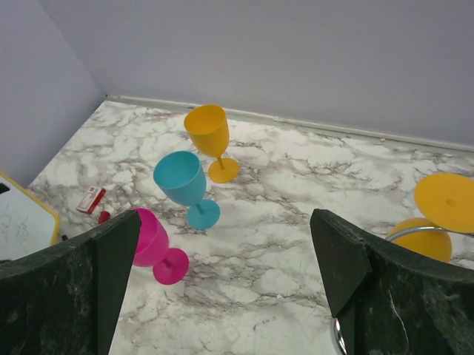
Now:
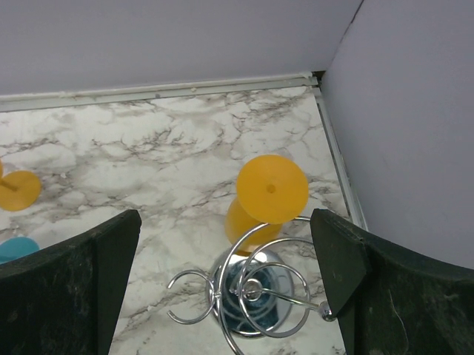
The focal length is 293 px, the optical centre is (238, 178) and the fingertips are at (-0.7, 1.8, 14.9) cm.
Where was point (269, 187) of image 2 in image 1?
[449, 201]
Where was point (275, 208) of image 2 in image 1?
[452, 219]
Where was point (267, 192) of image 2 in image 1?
[447, 204]
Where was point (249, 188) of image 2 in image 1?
[428, 196]
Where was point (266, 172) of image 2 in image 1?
[448, 188]
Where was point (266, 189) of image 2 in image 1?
[446, 202]
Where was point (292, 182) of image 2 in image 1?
out of view
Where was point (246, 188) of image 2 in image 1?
[425, 196]
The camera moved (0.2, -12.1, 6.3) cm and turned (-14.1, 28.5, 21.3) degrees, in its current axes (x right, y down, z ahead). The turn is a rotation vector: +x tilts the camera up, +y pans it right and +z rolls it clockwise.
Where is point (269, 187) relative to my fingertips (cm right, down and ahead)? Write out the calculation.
Match in image 1: (449, 201)
Lens distortion: small
Corrected for the turn = (449, 201) rotated by (14.1, -28.5, -21.3) degrees = (264, 89)
Disparity in y = 89 - 187 = -98 px
Pixels from centre = 89 - 178 = -89 px
Depth = (focal length × move down - pixels from centre × move ahead) / disparity = (293 × (-12.1) - (-89) × 6.3) / (-98) = (-3545.3 - (-560.7)) / (-98) = -2984.6 / (-98) = 30.5 cm
Right of the camera = (x - centre x) × depth / focal length = (269 - 238) × 30.5 / 293 = 3.2 cm
Down from the camera = (y - centre y) × depth / focal length = (187 - 178) × 30.5 / 293 = 0.9 cm
From the fingertips = (right, down, depth) - fingertips = (3.2, 0.9, 30.5) - (-0.7, 1.8, 14.9) = (3.9, -0.9, 15.6) cm
Between the fingers? no
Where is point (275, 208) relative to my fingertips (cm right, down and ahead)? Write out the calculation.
Match in image 1: (452, 219)
Lens distortion: small
Corrected for the turn = (452, 219) rotated by (14.1, -28.5, -21.3) degrees = (270, 103)
Disparity in y = 103 - 208 = -105 px
Pixels from centre = 103 - 178 = -75 px
Depth = (focal length × move down - pixels from centre × move ahead) / disparity = (293 × (-12.1) - (-75) × 6.3) / (-105) = (-3545.3 - (-472.5)) / (-105) = -3072.8 / (-105) = 29.3 cm
Right of the camera = (x - centre x) × depth / focal length = (275 - 238) × 29.3 / 293 = 3.7 cm
Down from the camera = (y - centre y) × depth / focal length = (208 - 178) × 29.3 / 293 = 3.0 cm
From the fingertips = (right, down, depth) - fingertips = (3.7, 3.0, 29.3) - (-0.7, 1.8, 14.9) = (4.4, 1.2, 14.4) cm
Between the fingers? no
